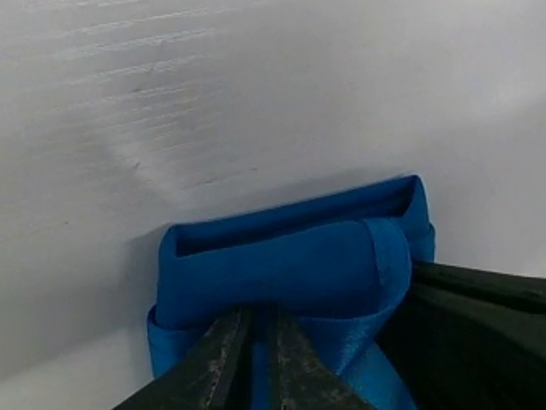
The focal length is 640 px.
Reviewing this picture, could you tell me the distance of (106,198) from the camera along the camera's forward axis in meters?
0.141

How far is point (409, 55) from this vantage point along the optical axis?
0.167 metres

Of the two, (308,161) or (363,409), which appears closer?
(363,409)

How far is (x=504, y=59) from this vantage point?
0.183 metres

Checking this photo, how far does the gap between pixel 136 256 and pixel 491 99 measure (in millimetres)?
111

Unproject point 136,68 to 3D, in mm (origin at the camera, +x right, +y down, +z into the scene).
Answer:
(-28, -28, 134)

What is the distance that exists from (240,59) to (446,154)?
7.3 cm

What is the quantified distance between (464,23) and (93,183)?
105 mm

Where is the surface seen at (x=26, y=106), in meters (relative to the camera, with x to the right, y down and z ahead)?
(-0.048, -0.019, 0.126)

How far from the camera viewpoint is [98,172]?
0.452 ft

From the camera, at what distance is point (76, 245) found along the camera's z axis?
14.1cm

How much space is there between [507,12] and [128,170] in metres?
0.113

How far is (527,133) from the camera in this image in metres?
0.199

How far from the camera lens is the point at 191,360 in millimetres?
107

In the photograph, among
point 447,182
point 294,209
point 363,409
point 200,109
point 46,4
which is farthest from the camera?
point 447,182

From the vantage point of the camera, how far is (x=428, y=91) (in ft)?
0.570

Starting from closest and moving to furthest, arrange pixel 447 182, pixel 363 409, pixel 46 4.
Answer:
pixel 363 409
pixel 46 4
pixel 447 182

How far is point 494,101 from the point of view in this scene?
7.35 inches

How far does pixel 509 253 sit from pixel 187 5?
0.141 metres

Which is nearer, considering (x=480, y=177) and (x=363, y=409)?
(x=363, y=409)

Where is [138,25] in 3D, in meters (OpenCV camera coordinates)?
(-0.027, -0.036, 0.132)

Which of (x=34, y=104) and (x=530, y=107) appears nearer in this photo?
(x=34, y=104)

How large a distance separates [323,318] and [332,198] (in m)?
0.034
